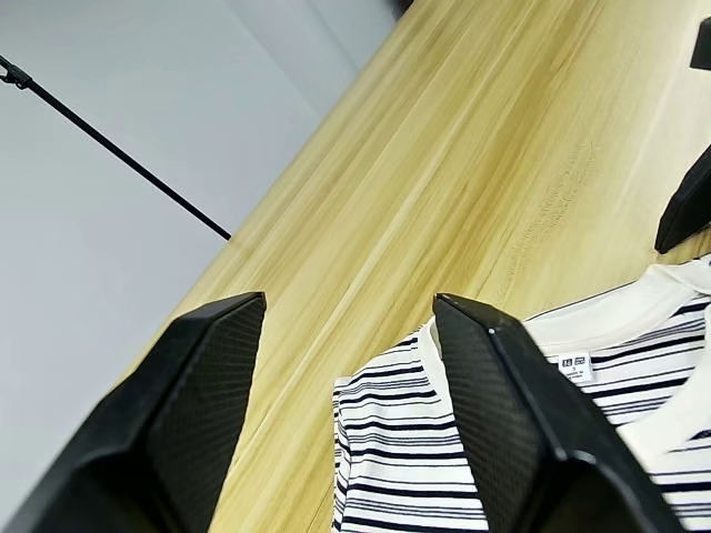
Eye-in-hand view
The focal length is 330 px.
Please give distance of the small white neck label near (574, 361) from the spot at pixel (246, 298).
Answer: About 19.2 cm apart.
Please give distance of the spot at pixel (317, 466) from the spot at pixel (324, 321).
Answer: About 15.9 cm apart.
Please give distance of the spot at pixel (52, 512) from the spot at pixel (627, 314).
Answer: About 24.4 cm apart.
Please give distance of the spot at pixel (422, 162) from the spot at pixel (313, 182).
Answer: About 33.9 cm apart.
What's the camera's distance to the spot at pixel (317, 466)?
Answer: Around 27.6 cm.
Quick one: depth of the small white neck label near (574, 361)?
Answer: That's 19.5 cm.
